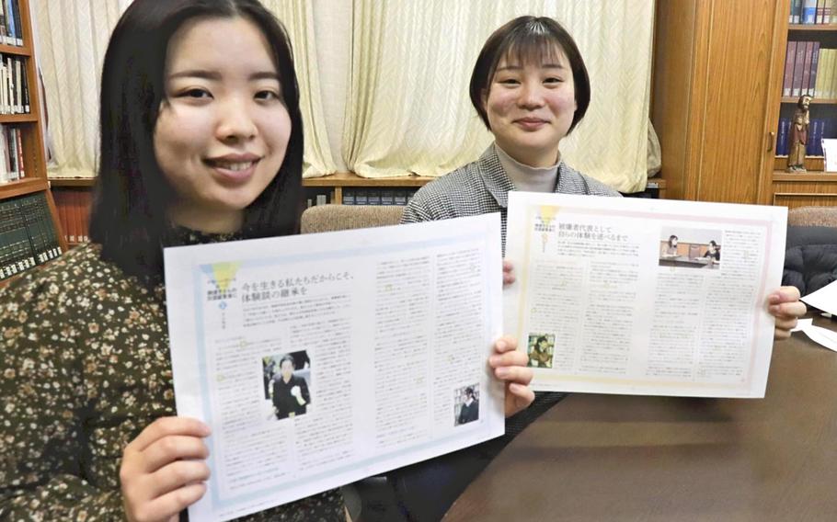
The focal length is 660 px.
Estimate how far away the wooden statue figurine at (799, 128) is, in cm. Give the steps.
Edge pixels: (802, 95), (796, 171)
True size ≈ 38.1 cm
Apparent size = √((802 − 796)² + (171 − 95)²) = 76 px
Depth = focal length × true size / apparent size = 660 × 38.1 / 76 = 330.9 cm
